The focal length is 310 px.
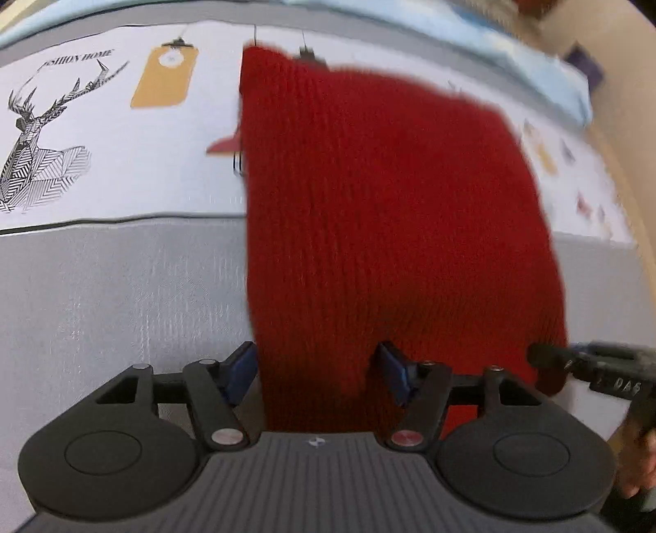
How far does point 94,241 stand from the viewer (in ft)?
0.587

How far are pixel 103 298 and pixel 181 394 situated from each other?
136mm

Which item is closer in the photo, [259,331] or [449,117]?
[259,331]

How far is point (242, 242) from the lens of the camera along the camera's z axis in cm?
21.3

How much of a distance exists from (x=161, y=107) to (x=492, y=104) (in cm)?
51.1

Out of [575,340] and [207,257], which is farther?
[575,340]

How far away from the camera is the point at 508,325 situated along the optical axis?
0.609 ft

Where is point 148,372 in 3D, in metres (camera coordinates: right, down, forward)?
(-0.056, 0.032, 0.084)

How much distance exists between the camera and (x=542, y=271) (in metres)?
0.194

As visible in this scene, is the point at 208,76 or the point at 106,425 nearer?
the point at 106,425

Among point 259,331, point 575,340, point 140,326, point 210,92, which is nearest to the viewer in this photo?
point 259,331

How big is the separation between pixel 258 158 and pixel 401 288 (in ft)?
0.359

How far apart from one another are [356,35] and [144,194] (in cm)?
39.6

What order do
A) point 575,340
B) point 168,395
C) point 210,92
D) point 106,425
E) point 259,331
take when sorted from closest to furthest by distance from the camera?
point 106,425 < point 168,395 < point 259,331 < point 210,92 < point 575,340

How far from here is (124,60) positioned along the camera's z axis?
0.758ft

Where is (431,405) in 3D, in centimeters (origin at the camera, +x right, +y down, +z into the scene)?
(3.0, 3.6, 7.4)

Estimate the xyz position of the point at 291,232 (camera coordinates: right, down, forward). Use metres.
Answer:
(-0.014, -0.021, 0.152)

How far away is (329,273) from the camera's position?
14.7 cm

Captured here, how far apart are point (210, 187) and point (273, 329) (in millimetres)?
133

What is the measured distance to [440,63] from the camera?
15.97 inches

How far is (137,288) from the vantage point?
181mm

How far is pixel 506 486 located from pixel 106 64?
1.449 ft

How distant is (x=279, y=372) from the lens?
14.3 centimetres
